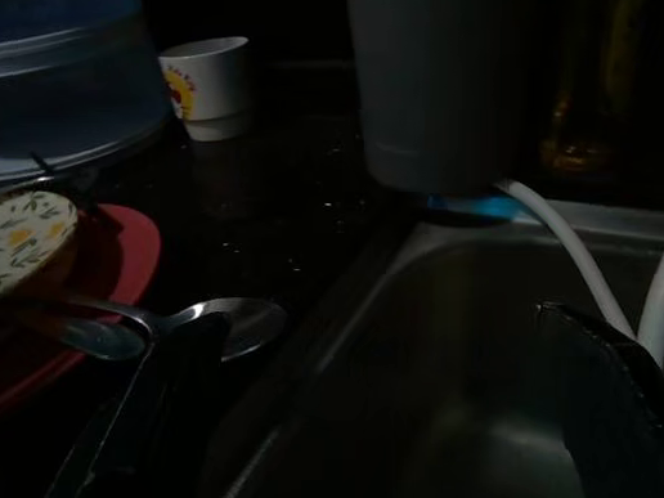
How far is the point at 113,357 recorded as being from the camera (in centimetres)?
21.9

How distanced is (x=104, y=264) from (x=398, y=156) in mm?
193

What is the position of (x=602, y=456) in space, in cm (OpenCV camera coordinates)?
(4.2, 3.2, 7.9)

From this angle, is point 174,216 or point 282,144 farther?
point 282,144

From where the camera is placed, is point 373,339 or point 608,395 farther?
point 373,339

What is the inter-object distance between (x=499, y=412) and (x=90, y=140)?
42.4 centimetres

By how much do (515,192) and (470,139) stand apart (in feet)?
0.182

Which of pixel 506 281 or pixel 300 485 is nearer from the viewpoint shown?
pixel 300 485

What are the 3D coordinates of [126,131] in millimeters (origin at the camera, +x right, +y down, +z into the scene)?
(-198, -113, 500)

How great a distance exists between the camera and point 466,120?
1.022 ft

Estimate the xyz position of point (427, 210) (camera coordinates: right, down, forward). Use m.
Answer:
(0.069, -0.029, 0.373)

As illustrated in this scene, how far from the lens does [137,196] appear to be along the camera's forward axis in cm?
42.7

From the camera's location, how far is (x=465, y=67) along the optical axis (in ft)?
0.966

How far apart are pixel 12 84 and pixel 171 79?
5.10 inches

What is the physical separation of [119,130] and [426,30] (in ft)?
1.087

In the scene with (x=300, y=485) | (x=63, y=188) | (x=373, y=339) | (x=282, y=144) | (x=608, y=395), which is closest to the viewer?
(x=608, y=395)

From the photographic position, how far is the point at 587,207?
337 millimetres

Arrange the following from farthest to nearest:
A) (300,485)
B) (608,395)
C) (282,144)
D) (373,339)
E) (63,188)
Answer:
1. (282,144)
2. (63,188)
3. (373,339)
4. (300,485)
5. (608,395)

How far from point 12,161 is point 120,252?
0.233 m

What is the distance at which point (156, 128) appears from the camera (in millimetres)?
525

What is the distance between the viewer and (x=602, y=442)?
0.261ft

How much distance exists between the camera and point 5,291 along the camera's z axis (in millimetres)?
245

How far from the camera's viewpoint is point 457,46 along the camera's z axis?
288 mm
